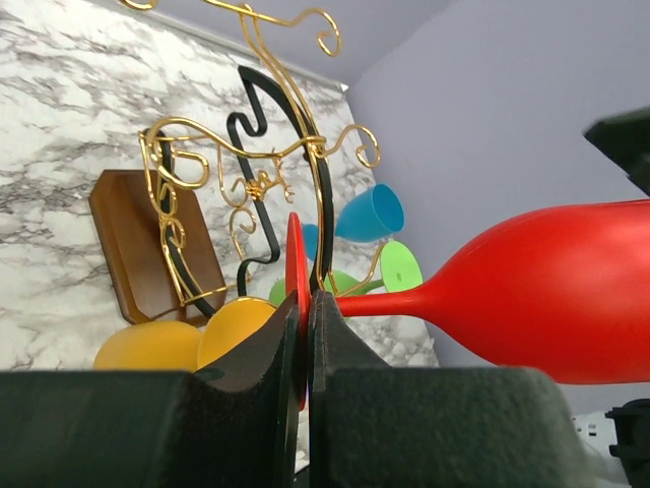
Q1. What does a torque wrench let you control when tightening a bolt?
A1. How much turning force is applied.

Q2. how far between the surface at <275, 460> and the surface at <394, 390>
Give it in millimeters.
A2. 42

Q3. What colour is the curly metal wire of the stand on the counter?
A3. The curly wire is gold, with some black metal parts alongside it.

Q4. I need to know: is the rack located at <255, 183> nearer the camera than the surface at <140, 241> is? Answer yes or no.
A4. Yes.

Q5. How far are the rack located at <255, 183> and the surface at <468, 232> from each other (millimeters)?
A5. 603

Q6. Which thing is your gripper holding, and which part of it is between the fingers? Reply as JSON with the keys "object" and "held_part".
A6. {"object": "red wine glass", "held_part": "the base end of the stem"}

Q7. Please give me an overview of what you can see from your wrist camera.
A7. Your dark gripper is holding a glass sideways in front of a decorative metal stand on a marble-patterned surface. More colourful stemmed glasses are around the stand, and a brown wooden piece with angled corners is beside it. A plain, pale wall rises behind the surface.

